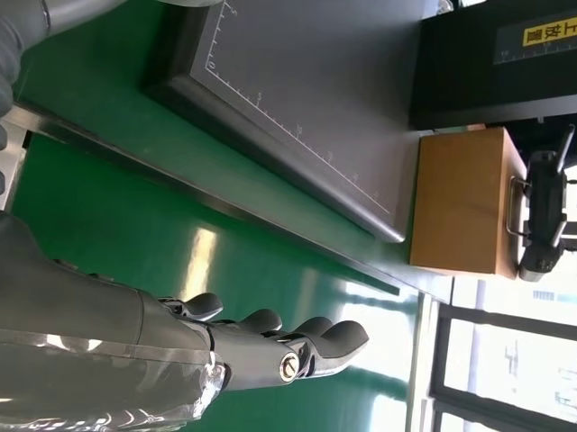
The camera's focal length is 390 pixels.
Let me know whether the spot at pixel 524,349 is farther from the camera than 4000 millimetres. no
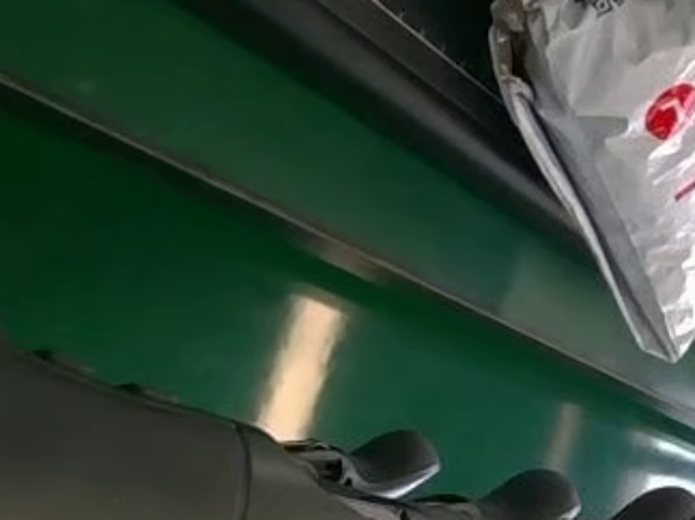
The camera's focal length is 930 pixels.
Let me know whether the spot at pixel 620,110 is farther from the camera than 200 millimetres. yes
